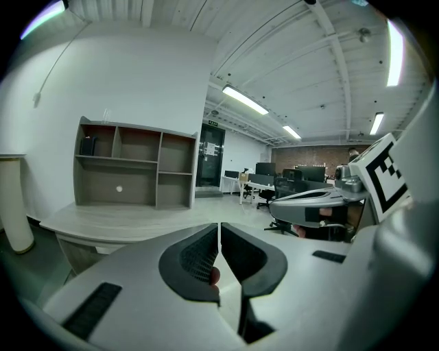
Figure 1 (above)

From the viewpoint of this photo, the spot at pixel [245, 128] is 4.01 m away.
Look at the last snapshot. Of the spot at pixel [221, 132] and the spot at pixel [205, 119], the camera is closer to the spot at pixel [205, 119].
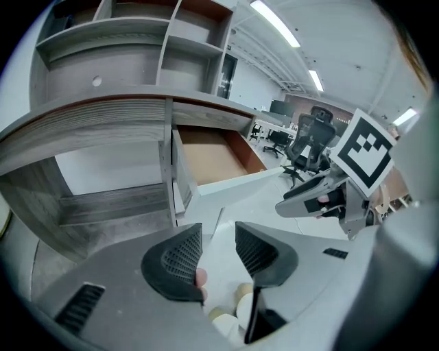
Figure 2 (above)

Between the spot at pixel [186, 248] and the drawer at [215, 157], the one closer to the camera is the spot at pixel [186, 248].
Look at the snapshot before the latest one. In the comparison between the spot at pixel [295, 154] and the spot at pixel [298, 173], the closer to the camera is the spot at pixel [298, 173].
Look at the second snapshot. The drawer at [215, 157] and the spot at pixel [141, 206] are 0.42 m apart.
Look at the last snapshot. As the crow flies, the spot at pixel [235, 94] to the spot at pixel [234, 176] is 3.85 m.
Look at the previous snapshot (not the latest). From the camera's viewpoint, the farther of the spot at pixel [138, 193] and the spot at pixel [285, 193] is the spot at pixel [285, 193].
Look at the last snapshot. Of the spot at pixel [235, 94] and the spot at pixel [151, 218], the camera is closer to the spot at pixel [151, 218].
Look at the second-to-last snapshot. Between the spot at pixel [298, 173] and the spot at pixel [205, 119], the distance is 2.99 m.
